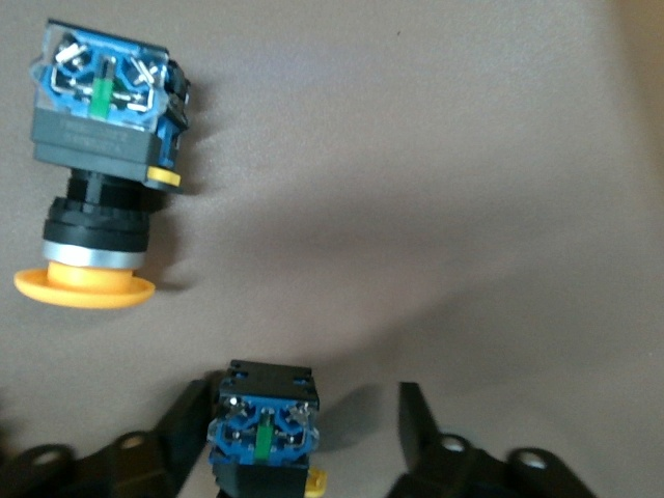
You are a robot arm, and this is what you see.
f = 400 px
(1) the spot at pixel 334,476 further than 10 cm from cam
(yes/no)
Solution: yes
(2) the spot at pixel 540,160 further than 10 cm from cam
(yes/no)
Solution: yes
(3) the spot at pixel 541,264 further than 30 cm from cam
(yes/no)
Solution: no
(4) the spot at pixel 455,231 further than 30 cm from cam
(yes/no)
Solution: no
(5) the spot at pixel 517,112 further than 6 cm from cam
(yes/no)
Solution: yes
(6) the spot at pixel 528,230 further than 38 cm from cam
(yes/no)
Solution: no
